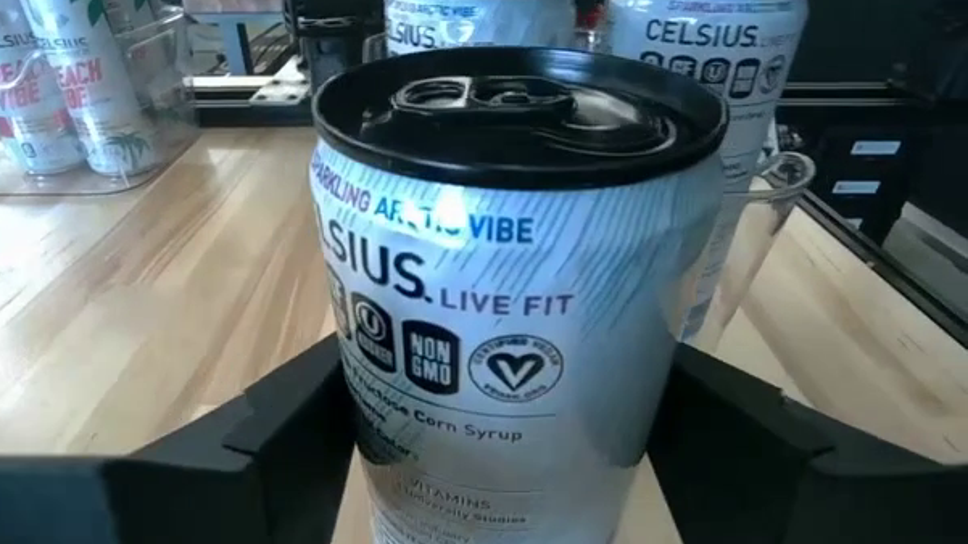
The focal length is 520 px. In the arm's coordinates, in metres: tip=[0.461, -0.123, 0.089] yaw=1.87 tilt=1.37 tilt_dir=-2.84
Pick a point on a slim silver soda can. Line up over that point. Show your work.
Slim silver soda can: pixel (715, 32)
Going straight down, the gripper lands at: (504, 354)
Gap right in the picture ≈ 0.059 m
Gap up in the picture ≈ 0.066 m
Picture right, in the arm's axes = (cos(yaw), sin(yaw)) = (cos(1.87), sin(1.87)) = (-0.295, 0.956)
Picture up, in the arm's axes = (-sin(yaw), cos(yaw)) = (-0.956, -0.295)
Move = gap right × picture right + gap up × picture up = 0.059 × (-0.295, 0.956) + 0.066 × (-0.956, -0.295) = (-0.081, 0.037) m
Goal = tip + move = (0.461, -0.123) + (-0.081, 0.037) = (0.380, -0.086) m
Length of the move = √((-0.081)² + 0.037²) = 0.089 m
Lined up already (within 0.02 m)? 0.089 ≥ 0.02, so no
